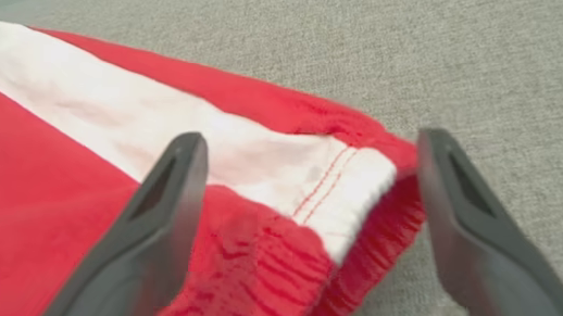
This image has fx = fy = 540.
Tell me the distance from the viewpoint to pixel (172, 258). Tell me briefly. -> Seen from the camera, pixel (172, 258) lies at a depth of 8.9 centimetres.
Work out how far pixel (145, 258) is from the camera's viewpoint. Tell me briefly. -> The camera sees pixel (145, 258) at a depth of 8.2 centimetres.
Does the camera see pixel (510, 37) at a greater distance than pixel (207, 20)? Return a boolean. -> false
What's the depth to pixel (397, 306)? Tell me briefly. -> The range from the camera to pixel (397, 306) is 13.5 centimetres.
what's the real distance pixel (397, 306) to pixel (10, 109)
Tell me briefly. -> Taking depth into account, pixel (397, 306) and pixel (10, 109) are 18.6 centimetres apart.
